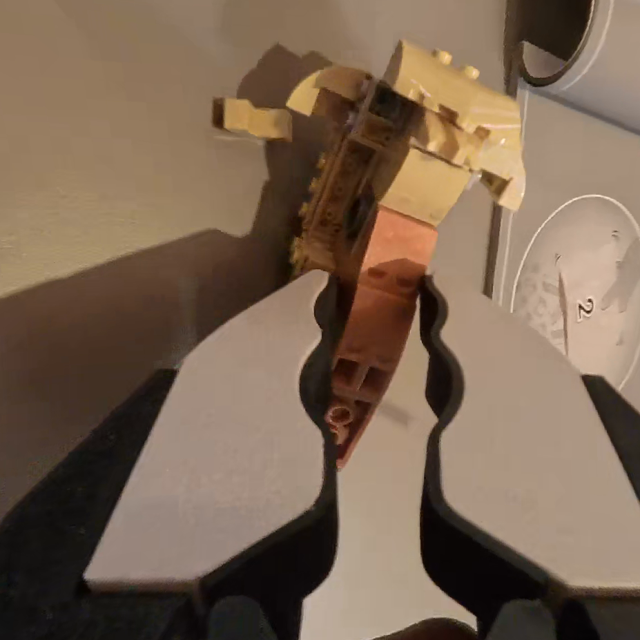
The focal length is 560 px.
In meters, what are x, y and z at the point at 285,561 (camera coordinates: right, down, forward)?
(-0.004, 0.030, 0.070)

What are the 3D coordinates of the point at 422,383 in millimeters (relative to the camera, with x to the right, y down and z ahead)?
(40, 25, 210)

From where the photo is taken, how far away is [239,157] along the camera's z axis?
16.6cm

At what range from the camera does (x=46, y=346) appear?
0.148 meters

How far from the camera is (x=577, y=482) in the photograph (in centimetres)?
7.2

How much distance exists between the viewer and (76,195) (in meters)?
0.147

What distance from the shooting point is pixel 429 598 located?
22.7cm

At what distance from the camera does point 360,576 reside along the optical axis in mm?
207

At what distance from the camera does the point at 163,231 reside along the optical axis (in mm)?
158

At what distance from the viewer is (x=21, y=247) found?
14.3 cm

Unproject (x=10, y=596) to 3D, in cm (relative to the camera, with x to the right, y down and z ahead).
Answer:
(-3.3, 3.0, 6.5)

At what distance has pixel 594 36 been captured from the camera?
0.599ft
